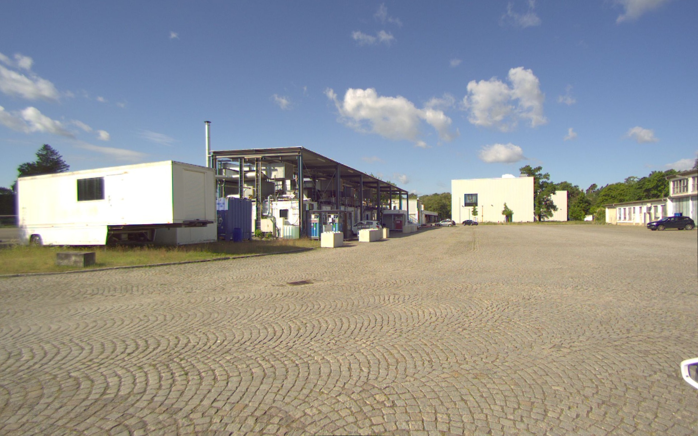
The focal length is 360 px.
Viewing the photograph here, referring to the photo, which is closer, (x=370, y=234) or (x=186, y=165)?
(x=186, y=165)

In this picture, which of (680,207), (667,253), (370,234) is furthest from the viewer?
(680,207)

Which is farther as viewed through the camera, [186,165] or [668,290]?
[186,165]

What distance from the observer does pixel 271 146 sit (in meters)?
28.7

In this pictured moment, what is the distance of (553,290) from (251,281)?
7163mm

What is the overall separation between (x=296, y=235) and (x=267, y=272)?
12.2m

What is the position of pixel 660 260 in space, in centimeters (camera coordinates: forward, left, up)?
(1123, -968, -120)

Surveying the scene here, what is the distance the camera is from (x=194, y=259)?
535 inches

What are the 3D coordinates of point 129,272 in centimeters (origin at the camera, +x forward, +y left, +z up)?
(1072, 666, -150)

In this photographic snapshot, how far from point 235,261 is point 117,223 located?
681 centimetres

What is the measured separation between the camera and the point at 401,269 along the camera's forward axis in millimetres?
10201

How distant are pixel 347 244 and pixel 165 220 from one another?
931 centimetres

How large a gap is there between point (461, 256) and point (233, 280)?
8.57 meters

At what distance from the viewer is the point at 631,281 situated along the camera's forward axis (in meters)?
7.82

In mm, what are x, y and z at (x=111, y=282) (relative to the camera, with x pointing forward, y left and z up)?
(9207, 6177, -1518)

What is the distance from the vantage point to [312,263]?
1242 centimetres

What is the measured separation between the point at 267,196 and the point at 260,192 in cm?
169

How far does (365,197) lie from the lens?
61.3m

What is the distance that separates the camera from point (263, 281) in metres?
9.65

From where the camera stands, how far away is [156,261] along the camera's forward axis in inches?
509

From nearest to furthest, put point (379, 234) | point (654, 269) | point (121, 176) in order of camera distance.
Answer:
point (654, 269), point (121, 176), point (379, 234)

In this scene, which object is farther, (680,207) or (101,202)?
(680,207)

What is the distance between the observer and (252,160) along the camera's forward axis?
35.2 metres
